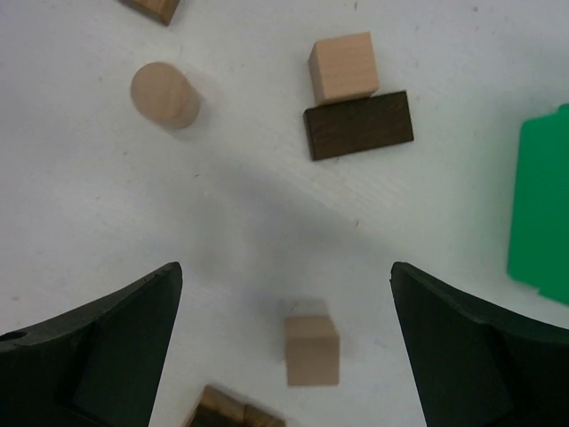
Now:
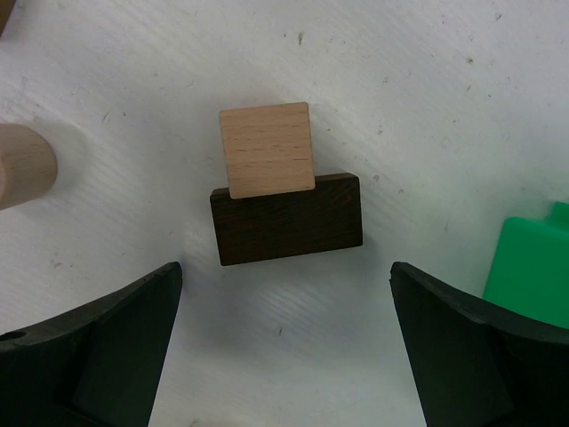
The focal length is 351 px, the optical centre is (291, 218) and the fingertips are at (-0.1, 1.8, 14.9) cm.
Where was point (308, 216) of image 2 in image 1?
[373, 120]
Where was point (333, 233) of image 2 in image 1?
[392, 132]
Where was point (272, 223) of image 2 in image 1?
[348, 126]
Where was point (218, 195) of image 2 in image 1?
[310, 109]
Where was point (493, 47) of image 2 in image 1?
out of view
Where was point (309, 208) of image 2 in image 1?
[374, 114]
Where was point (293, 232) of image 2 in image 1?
[364, 132]
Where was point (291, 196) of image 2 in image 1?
[361, 105]
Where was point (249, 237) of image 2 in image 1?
[333, 137]
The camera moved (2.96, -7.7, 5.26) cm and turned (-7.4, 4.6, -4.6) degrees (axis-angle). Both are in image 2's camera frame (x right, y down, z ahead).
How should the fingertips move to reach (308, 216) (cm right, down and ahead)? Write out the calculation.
Same point in image 1: (373, 120)
Lens distortion: small
Without the rotation = (373, 120) rotated by (7.4, -4.6, 4.6) degrees = (356, 77)
Disparity in y = 77 - 216 = -139 px
Pixels from centre = 77 - 218 = -141 px
Depth = (focal length * move down - pixels from centre * move ahead) / disparity = (351 * (-7.7) - (-141) * 5.26) / (-139) = (-2702.7 - (-741.66)) / (-139) = -1961.04 / (-139) = 14.1 cm
Right of the camera = (x - centre x) * depth / focal length = (308 - 291) * 14.1 / 351 = 0.7 cm
Down from the camera = (y - centre y) * depth / focal length = (216 - 218) * 14.1 / 351 = -0.1 cm
Offset = (right, down, depth) - fingertips = (0.7, -0.1, 14.1) - (-0.1, 1.8, 14.9) = (0.8, -1.9, -0.8) cm
Between the fingers? no
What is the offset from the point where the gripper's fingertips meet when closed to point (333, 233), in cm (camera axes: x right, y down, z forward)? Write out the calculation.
Same point in image 1: (392, 132)
Lens distortion: small
Without the rotation = (392, 132) rotated by (7.4, -4.6, 4.6) degrees = (374, 92)
Disparity in y = 92 - 233 = -141 px
Pixels from centre = 92 - 218 = -126 px
Depth = (focal length * move down - pixels from centre * move ahead) / disparity = (351 * (-7.7) - (-126) * 5.26) / (-141) = (-2702.7 - (-662.76)) / (-141) = -2039.94 / (-141) = 14.5 cm
Right of the camera = (x - centre x) * depth / focal length = (333 - 291) * 14.5 / 351 = 1.7 cm
Down from the camera = (y - centre y) * depth / focal length = (233 - 218) * 14.5 / 351 = 0.6 cm
Offset = (right, down, depth) - fingertips = (1.7, 0.6, 14.5) - (-0.1, 1.8, 14.9) = (1.8, -1.2, -0.4) cm
Between the fingers? maybe
